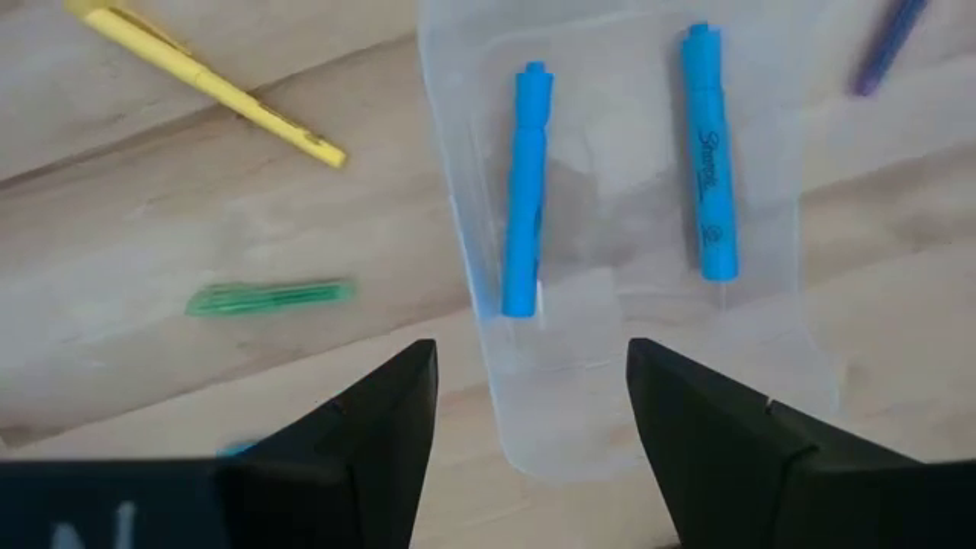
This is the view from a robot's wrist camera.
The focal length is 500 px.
Prompt: Which side of the yellow marker at (124, 23), left or right from the camera's view, is farther from the blue marker at (703, 43) for a hand to reach in?
Response: Left.

Prompt: Which of the yellow marker at (124, 23) or the blue marker at (703, 43) does not have the other one to its right, from the camera's view?
Response: The blue marker.

